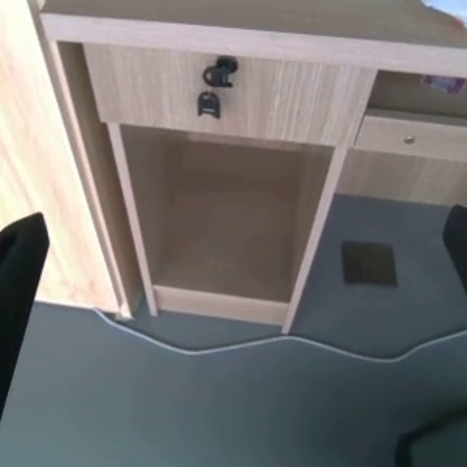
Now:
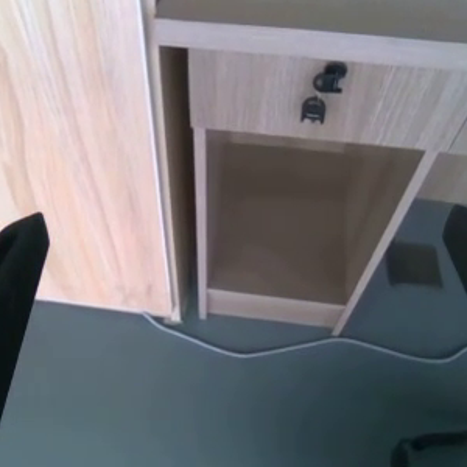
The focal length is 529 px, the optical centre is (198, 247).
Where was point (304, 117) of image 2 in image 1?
[201, 112]
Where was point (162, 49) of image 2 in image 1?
[60, 43]
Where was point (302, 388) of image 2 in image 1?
[249, 385]
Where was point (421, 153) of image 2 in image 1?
[330, 149]
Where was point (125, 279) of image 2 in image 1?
[67, 274]
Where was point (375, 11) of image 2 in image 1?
[260, 6]
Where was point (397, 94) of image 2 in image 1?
[292, 89]
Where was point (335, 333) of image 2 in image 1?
[284, 331]
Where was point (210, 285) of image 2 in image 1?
[156, 282]
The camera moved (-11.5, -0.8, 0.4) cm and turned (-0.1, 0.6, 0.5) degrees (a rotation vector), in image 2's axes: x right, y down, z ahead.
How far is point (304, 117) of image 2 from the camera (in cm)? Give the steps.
In image 1: (201, 112)
Lens distortion: small
Corrected for the turn = (201, 112) rotated by (0.1, -0.6, -0.5) degrees = (194, 111)
Parallax in x = 194 - 304 = -110 px
Pixels from centre = 194 - 198 = -4 px
Depth = (focal length * move right - pixels from centre * move ahead) / parallax = (529 * (-11.5) - (-4) * 0.4) / (-110) = (-6083.5 - (-1.6)) / (-110) = -6081.9 / (-110) = 55.3 cm
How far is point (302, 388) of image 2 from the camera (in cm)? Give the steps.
In image 1: (249, 385)
Lens distortion: small
Corrected for the turn = (249, 385) rotated by (0.1, -0.6, -0.5) degrees = (245, 383)
Parallax in x = 245 - 302 = -57 px
Pixels from centre = 245 - 198 = 47 px
Depth = (focal length * move right - pixels from centre * move ahead) / parallax = (529 * (-11.5) - 47 * 0.4) / (-57) = (-6083.5 - 18.8) / (-57) = -6102.3 / (-57) = 107.1 cm
